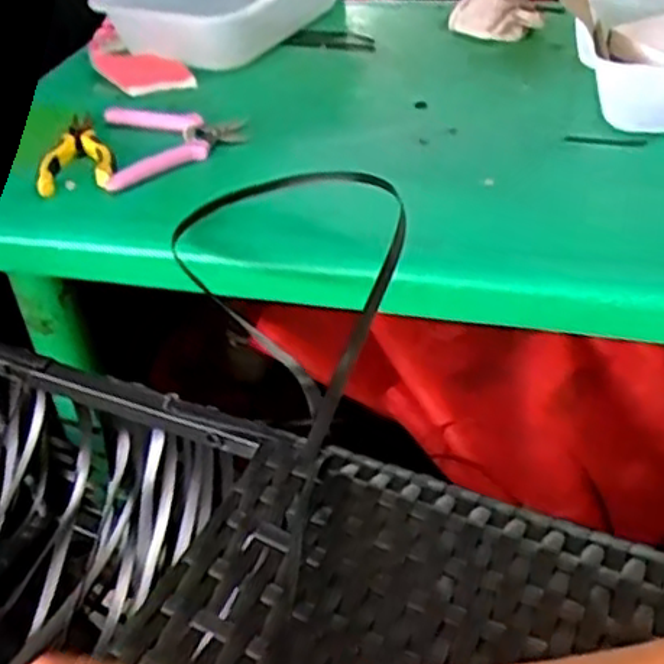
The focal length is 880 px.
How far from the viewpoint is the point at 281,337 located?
101.6 centimetres

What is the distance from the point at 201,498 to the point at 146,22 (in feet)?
1.973

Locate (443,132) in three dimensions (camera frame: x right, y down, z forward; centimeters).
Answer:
(9.9, -17.7, 76.9)

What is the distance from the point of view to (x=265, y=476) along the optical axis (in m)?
0.464

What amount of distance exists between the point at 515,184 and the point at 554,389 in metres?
0.388

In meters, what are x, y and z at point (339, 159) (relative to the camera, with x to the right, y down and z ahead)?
(0.006, -0.147, 0.745)

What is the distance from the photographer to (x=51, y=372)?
574 millimetres

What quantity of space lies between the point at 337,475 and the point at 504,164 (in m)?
0.364

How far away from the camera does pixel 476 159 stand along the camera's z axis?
0.727 meters

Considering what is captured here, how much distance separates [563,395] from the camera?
1.009 meters

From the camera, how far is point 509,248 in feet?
2.019

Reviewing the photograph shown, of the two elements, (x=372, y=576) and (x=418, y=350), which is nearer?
(x=372, y=576)

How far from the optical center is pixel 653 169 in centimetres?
68.8

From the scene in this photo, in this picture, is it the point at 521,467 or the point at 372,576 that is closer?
the point at 372,576

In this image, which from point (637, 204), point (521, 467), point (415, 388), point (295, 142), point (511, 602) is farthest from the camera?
point (415, 388)

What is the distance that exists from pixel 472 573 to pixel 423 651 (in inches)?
1.67

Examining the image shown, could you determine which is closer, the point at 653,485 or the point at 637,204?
the point at 637,204

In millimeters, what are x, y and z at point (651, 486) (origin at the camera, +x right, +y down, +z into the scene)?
(327, 158, 899)

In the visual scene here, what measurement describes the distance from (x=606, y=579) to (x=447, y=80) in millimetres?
591

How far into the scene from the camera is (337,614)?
39.1 centimetres

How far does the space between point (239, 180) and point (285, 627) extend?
43.8cm

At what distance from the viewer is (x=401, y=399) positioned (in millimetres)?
1007

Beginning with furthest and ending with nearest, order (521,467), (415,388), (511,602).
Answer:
(415,388)
(521,467)
(511,602)
